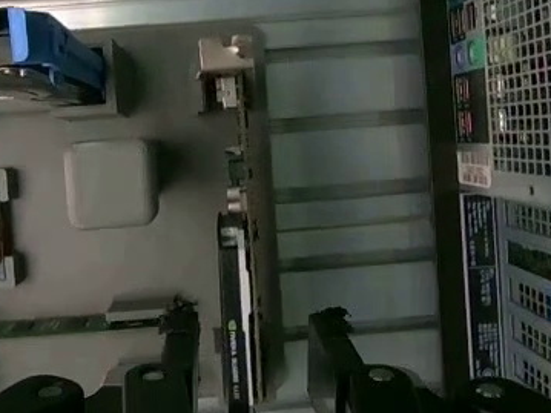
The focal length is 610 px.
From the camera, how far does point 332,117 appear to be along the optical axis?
13.51 inches

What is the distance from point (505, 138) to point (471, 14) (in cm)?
6.7

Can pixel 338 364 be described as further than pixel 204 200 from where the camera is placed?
No

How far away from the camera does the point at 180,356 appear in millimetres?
121

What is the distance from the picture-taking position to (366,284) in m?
0.36

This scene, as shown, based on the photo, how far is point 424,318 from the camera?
0.36 m

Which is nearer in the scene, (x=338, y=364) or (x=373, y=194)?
(x=338, y=364)

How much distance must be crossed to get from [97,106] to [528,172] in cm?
19.8

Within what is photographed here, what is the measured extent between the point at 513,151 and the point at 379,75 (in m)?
0.09

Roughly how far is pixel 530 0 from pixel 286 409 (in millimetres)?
249

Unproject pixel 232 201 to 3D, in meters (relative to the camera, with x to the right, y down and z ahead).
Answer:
(-0.019, -0.002, 0.269)

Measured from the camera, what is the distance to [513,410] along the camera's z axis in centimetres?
10.2

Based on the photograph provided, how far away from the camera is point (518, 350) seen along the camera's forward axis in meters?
0.34

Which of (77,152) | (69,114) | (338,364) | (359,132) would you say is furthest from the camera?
(359,132)

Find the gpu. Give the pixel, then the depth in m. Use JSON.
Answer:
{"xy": [238, 306], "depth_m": 0.268}

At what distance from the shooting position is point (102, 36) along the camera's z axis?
1.057ft

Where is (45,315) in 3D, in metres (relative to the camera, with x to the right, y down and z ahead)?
(-0.127, 0.060, 0.330)

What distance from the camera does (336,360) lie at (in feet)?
0.41
